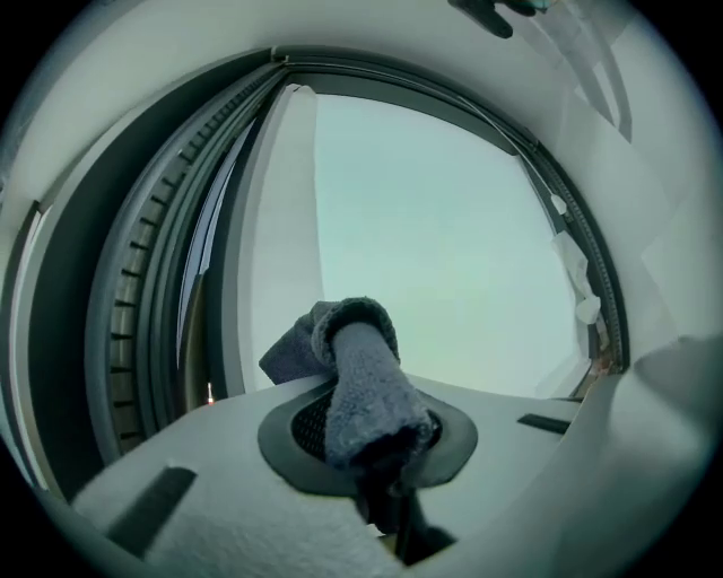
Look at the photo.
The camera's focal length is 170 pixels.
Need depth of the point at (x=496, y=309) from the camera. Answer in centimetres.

23.0cm

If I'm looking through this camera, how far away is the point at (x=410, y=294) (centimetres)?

19.8cm

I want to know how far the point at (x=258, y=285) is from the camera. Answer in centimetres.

14.6cm

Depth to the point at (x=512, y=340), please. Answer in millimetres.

223mm

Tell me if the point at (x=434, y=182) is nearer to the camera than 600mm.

Yes

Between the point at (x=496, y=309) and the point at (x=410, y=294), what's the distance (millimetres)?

163mm

